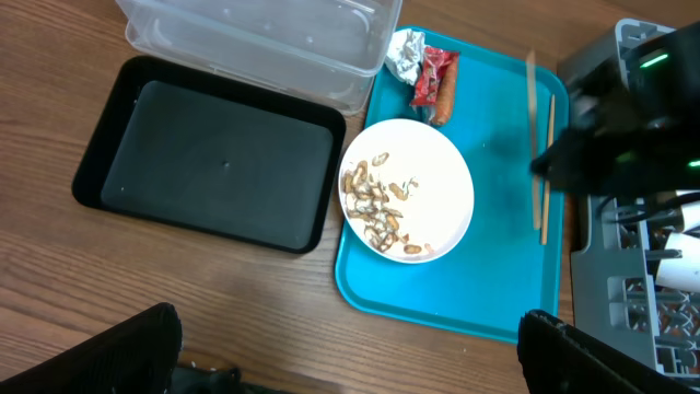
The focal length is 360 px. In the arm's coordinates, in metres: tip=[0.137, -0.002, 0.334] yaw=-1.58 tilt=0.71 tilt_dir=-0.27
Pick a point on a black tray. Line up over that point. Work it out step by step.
Black tray: at (212, 153)
Going straight down, the gripper lands at: (288, 289)
Gap right in the image ~ -0.101 m
Gap up in the image ~ 0.164 m
Image right, in the arm's axes = (cos(yaw), sin(yaw)) = (cos(-1.58), sin(-1.58)) = (-0.009, -1.000)
Image up, in the arm's axes = (-sin(yaw), cos(yaw)) = (1.000, -0.009)
Move = gap right * image right + gap up * image up = -0.101 * (-0.009, -1.000) + 0.164 * (1.000, -0.009) = (0.165, 0.100) m
Goal = tip + move = (0.137, -0.002) + (0.165, 0.100) = (0.302, 0.098) m
Length of the move = sqrt(0.165**2 + 0.100**2) = 0.193 m
Lined up to begin with (within 0.02 m)? 0.193 >= 0.02, so no
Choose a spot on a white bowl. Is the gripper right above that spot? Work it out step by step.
White bowl: at (423, 159)
Going straight down, the gripper lands at: (288, 289)
Gap right in the image ~ 0.170 m
Gap up in the image ~ 0.171 m
Image right, in the arm's axes = (cos(yaw), sin(yaw)) = (cos(-1.58), sin(-1.58)) = (-0.009, -1.000)
Image up, in the arm's axes = (-sin(yaw), cos(yaw)) = (1.000, -0.009)
Move = gap right * image right + gap up * image up = 0.170 * (-0.009, -1.000) + 0.171 * (1.000, -0.009) = (0.169, -0.172) m
Goal = tip + move = (0.137, -0.002) + (0.169, -0.172) = (0.306, -0.174) m
Length of the move = sqrt(0.169**2 + (-0.172)**2) = 0.241 m
Lined up (within 0.02 m)? 0.241 >= 0.02, so no
